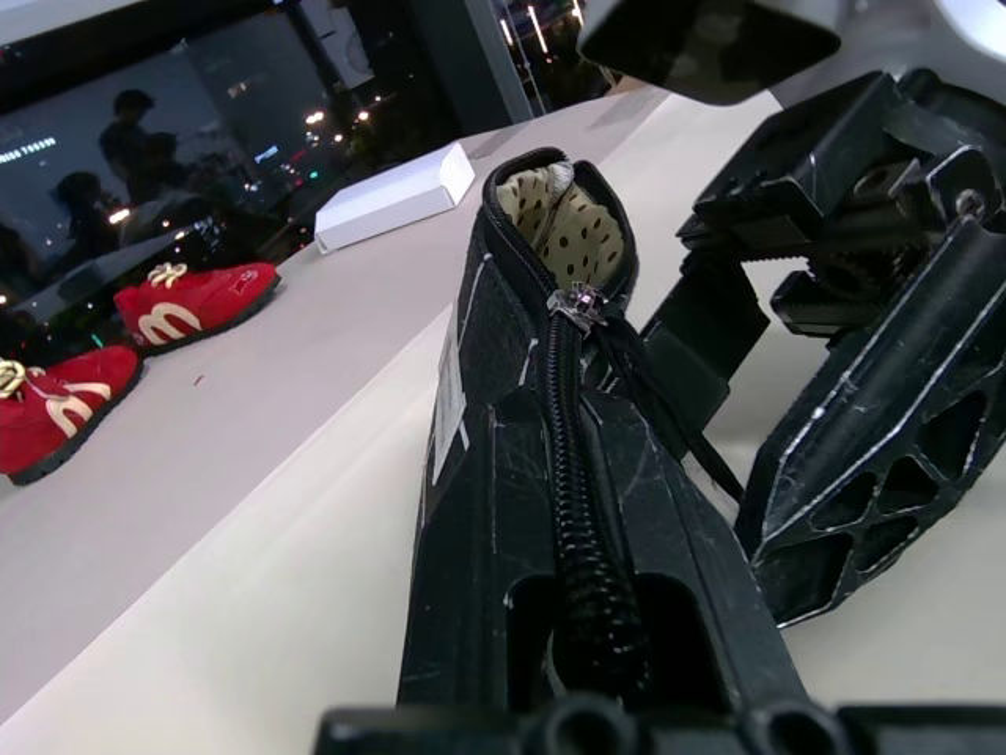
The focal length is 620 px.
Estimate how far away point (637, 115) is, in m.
0.632
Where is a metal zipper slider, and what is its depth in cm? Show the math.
Pixel: (582, 302)
Edges: (553, 292), (604, 317)
Apparent span = sqrt((604 - 553)^2 + (317 - 292)^2) = 57 px
Real span ≈ 1.0 cm
Depth = focal length * real span / apparent span = 620 * 1.0 / 57 = 10.9 cm
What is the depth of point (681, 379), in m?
0.157
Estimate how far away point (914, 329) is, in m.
0.093
